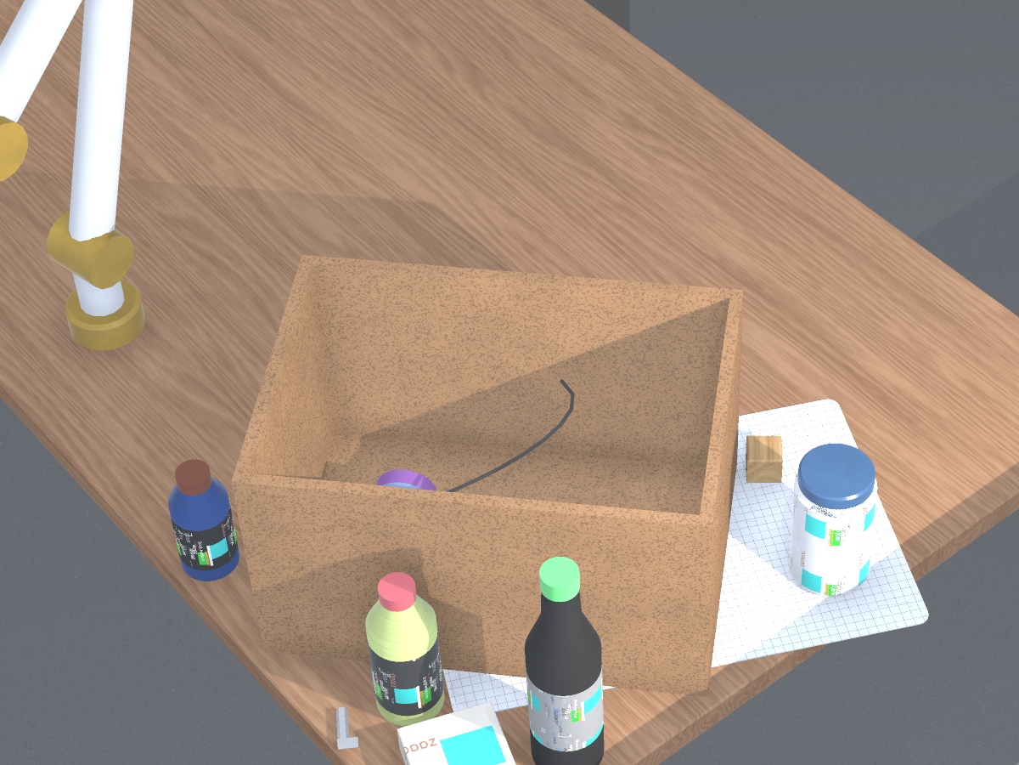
how far away is the jar located at (833,519) from the camera in this shot
Use centimetres. 201
The bottle located at (202,523) or the point at (150,567), farther from camera? point at (150,567)
How much distance separates the camera from the point at (532,618)? Use centimetres. 199
